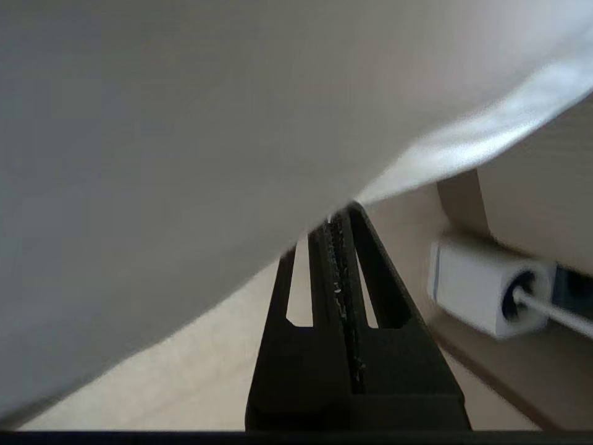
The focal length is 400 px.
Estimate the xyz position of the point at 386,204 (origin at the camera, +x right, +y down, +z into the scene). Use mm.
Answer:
(135, -26, 595)

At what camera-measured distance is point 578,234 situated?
1.310 ft

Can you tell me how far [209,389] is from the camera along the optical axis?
0.575 meters

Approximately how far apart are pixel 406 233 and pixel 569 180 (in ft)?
0.847

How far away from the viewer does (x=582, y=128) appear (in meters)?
0.351

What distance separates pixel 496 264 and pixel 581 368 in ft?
0.524

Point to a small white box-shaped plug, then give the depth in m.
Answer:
(481,290), 0.550 m

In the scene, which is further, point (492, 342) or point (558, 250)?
point (492, 342)

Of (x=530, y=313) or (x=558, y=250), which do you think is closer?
(x=558, y=250)

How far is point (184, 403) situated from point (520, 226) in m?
0.506

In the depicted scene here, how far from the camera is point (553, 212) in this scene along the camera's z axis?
416 mm

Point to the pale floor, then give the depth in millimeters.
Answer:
(200, 370), 563 millimeters

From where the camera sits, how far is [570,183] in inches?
15.13

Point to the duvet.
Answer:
[151, 154]

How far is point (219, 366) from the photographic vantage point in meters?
0.571

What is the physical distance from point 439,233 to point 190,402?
1.487ft

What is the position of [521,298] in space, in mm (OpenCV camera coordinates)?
(308, 104, 540)

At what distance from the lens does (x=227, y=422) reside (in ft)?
1.962

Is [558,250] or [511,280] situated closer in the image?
[558,250]

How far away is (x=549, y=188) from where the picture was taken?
409mm
